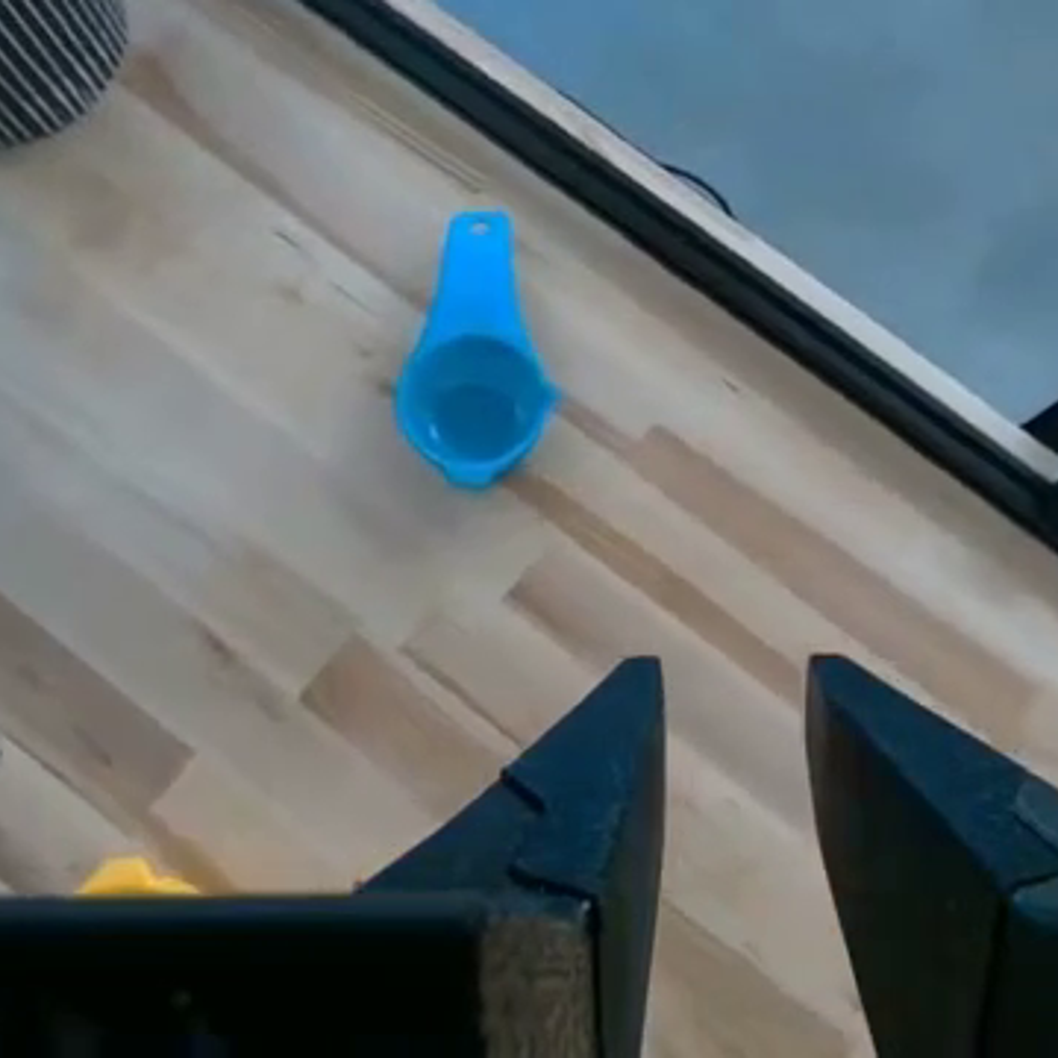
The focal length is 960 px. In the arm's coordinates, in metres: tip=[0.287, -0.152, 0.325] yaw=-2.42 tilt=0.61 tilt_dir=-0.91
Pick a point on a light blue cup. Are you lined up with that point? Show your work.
Light blue cup: pixel (477, 398)
Where the gripper would land, going straight down: (645, 753)
Offset right in the picture ~ -0.080 m
Offset up in the picture ~ 0.159 m
Picture right, in the arm's axes = (cos(yaw), sin(yaw)) = (cos(-2.42), sin(-2.42)) = (-0.751, -0.661)
Picture up, in the arm's axes = (-sin(yaw), cos(yaw)) = (0.661, -0.751)
Move = offset right * picture right + offset up * picture up = -0.080 * (-0.751, -0.661) + 0.159 * (0.661, -0.751) = (0.165, -0.067) m
New position = tip + move = (0.287, -0.152) + (0.165, -0.067) = (0.452, -0.219) m
Length of the move = sqrt(0.165**2 + (-0.067)**2) = 0.178 m
Lined up (within 0.02 m)? 0.178 >= 0.02, so no
